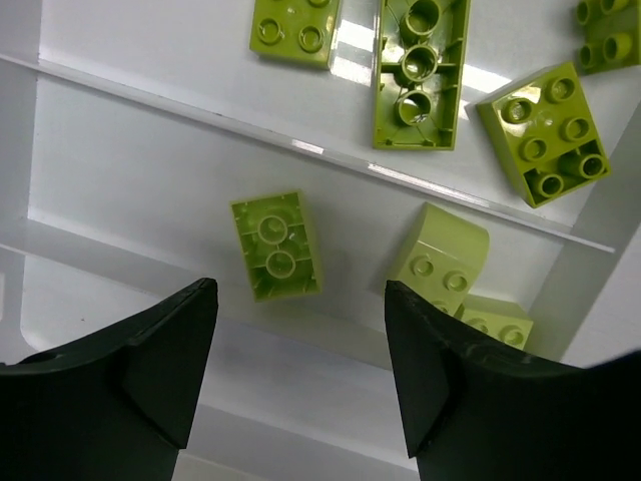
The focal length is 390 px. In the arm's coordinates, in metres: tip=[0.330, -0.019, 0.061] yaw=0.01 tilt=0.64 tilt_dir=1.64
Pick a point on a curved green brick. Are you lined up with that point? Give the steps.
Curved green brick: pixel (441, 256)
Going straight down, the gripper lands at: (304, 267)
Gap right in the image ≈ 0.059 m
Gap up in the image ≈ 0.006 m
Image right, in the arm's axes = (cos(yaw), sin(yaw)) = (cos(0.01), sin(0.01)) = (1.000, 0.010)
Image up, in the arm's axes = (-sin(yaw), cos(yaw)) = (-0.010, 1.000)
Move = gap right × image right + gap up × image up = 0.059 × (1.000, 0.010) + 0.006 × (-0.010, 1.000) = (0.059, 0.007) m
Goal = tip + move = (0.330, -0.019) + (0.059, 0.007) = (0.389, -0.012) m
Length of the move = √(0.059² + 0.007²) = 0.059 m
Lined up (within 0.02 m)? 0.059 ≥ 0.02, so no
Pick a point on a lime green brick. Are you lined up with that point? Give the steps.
Lime green brick: pixel (275, 246)
Going straight down, the gripper lands at: (304, 267)
Gap right in the image ≈ -0.013 m
Gap up in the image ≈ 0.010 m
Image right, in the arm's axes = (cos(yaw), sin(yaw)) = (cos(0.01), sin(0.01)) = (1.000, 0.010)
Image up, in the arm's axes = (-sin(yaw), cos(yaw)) = (-0.010, 1.000)
Move = gap right × image right + gap up × image up = -0.013 × (1.000, 0.010) + 0.010 × (-0.010, 1.000) = (-0.013, 0.010) m
Goal = tip + move = (0.330, -0.019) + (-0.013, 0.010) = (0.317, -0.009) m
Length of the move = √((-0.013)² + 0.010²) = 0.016 m
Lined up (within 0.02 m)? 0.016 < 0.02, so yes
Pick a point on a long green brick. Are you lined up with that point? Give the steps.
Long green brick: pixel (416, 69)
Going straight down, the gripper lands at: (304, 267)
Gap right in the image ≈ 0.045 m
Gap up in the image ≈ 0.082 m
Image right, in the arm's axes = (cos(yaw), sin(yaw)) = (cos(0.01), sin(0.01)) = (1.000, 0.010)
Image up, in the arm's axes = (-sin(yaw), cos(yaw)) = (-0.010, 1.000)
Move = gap right × image right + gap up × image up = 0.045 × (1.000, 0.010) + 0.082 × (-0.010, 1.000) = (0.044, 0.082) m
Goal = tip + move = (0.330, -0.019) + (0.044, 0.082) = (0.374, 0.063) m
Length of the move = √(0.044² + 0.082²) = 0.093 m
Lined up (within 0.02 m)? 0.093 ≥ 0.02, so no
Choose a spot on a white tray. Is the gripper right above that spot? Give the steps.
White tray: pixel (150, 95)
Going straight down, the gripper lands at: (304, 267)
Gap right in the image ≈ -0.072 m
Gap up in the image ≈ 0.076 m
Image right, in the arm's axes = (cos(yaw), sin(yaw)) = (cos(0.01), sin(0.01)) = (1.000, 0.010)
Image up, in the arm's axes = (-sin(yaw), cos(yaw)) = (-0.010, 1.000)
Move = gap right × image right + gap up × image up = -0.072 × (1.000, 0.010) + 0.076 × (-0.010, 1.000) = (-0.073, 0.075) m
Goal = tip + move = (0.330, -0.019) + (-0.073, 0.075) = (0.257, 0.056) m
Length of the move = √((-0.073)² + 0.075²) = 0.105 m
Lined up (within 0.02 m)? 0.105 ≥ 0.02, so no
